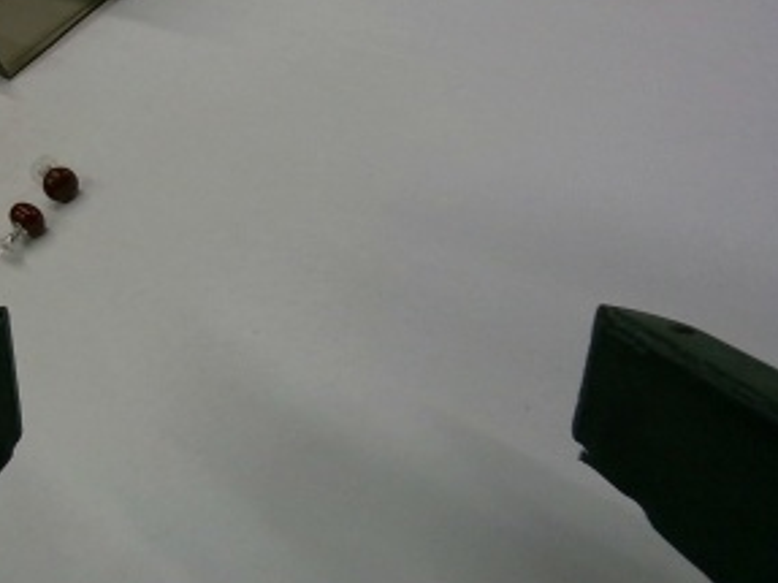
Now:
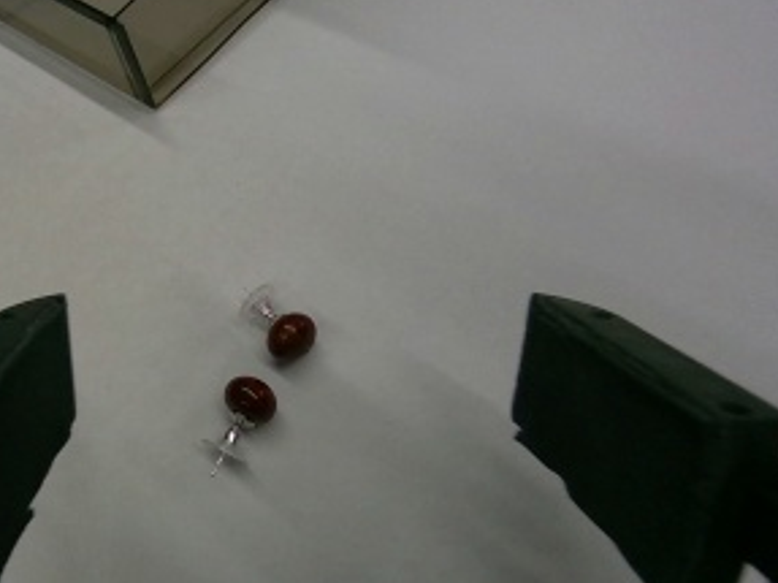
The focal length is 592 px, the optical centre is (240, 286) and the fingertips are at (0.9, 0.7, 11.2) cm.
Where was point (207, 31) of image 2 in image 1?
[50, 30]
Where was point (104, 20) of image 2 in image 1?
out of view
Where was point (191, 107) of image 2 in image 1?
[35, 77]
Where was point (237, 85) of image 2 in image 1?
[70, 62]
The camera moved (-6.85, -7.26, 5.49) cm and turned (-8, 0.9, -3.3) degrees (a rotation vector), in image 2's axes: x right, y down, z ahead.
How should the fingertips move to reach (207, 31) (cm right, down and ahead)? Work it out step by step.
Same point in image 1: (50, 30)
Lens distortion: small
Corrected for the turn = (50, 30) rotated by (8, -0.9, 3.3) degrees = (43, -89)
Shift in x = 43 − 207 = -164 px
Pixels from centre = 43 − 240 = -197 px
Depth = (focal length × move right − pixels from centre × move ahead) ÷ shift = (592 × (-6.85) − (-197) × 5.49) ÷ (-164) = (-4055.2 − (-1081.53)) ÷ (-164) = -2973.67 ÷ (-164) = 18.1 cm
Right of the camera = (x − centre x) × depth ÷ focal length = (207 − 240) × 18.1 ÷ 592 = -1.0 cm
Down from the camera = (y − centre y) × depth ÷ focal length = (31 − 286) × 18.1 ÷ 592 = -7.8 cm
From the fingertips = (right, down, depth) − fingertips = (-1.0, -7.8, 18.1) − (0.9, 0.7, 11.2) = (-1.9, -8.5, 6.9) cm
If I closed now, would that point be between the fingertips? no
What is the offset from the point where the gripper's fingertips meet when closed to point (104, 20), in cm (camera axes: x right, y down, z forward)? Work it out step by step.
Same point in image 1: out of view, so can't triangulate
Depth by eye ≈ 15.2 cm
Right of the camera = (x − centre x) × depth ÷ focal length = (104 − 240) × 15.2 ÷ 592 = -3.5 cm
Down from the camera = (y − centre y) × depth ÷ focal length = (20 − 286) × 15.2 ÷ 592 = -6.8 cm
From the fingertips = (right, down, depth) − fingertips = (-3.5, -6.8, 15.2) − (0.9, 0.7, 11.2) = (-4.4, -7.5, 4.0) cm
If I closed now, would that point be between the fingertips? no
